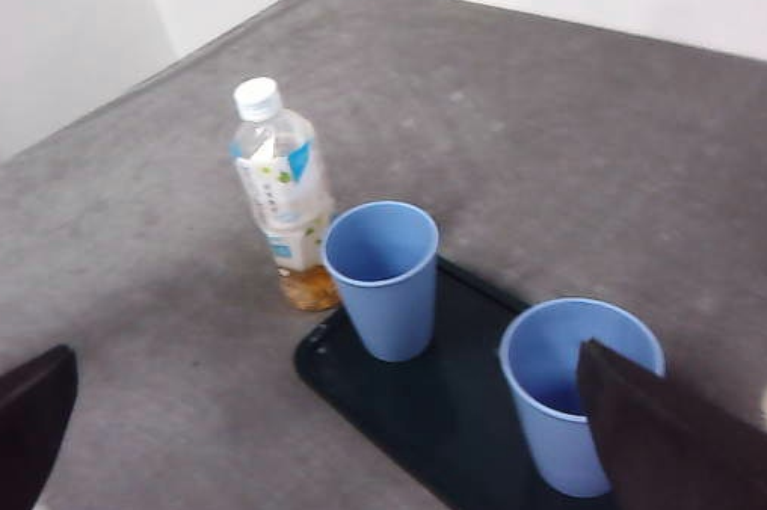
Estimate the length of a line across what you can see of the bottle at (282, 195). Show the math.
True size ≈ 6.1 cm
Edges: (250, 206), (326, 181)
Size in the image = √((326 - 250)² + (206 - 181)²) = 80 px
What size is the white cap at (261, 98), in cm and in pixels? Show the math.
True size ≈ 3.0 cm
Edges: (236, 105), (278, 94)
Size in the image = √((278 - 236)² + (105 - 94)²) = 43 px
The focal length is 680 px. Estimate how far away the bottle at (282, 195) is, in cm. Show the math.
Distance = focal length × true size / size in the image = 680 × 6.1 / 80 = 51.9 cm
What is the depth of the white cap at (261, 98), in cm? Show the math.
Distance = focal length × true size / size in the image = 680 × 3.0 / 43 = 47.4 cm
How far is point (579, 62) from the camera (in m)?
0.765
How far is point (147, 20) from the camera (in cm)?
144.3
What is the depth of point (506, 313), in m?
0.535
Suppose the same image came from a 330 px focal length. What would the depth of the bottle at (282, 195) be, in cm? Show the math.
Distance = focal length × true size / size in the image = 330 × 6.1 / 80 = 25.2 cm
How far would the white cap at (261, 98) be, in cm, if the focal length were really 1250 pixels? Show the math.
Distance = focal length × true size / size in the image = 1250 × 3.0 / 43 = 87.2 cm
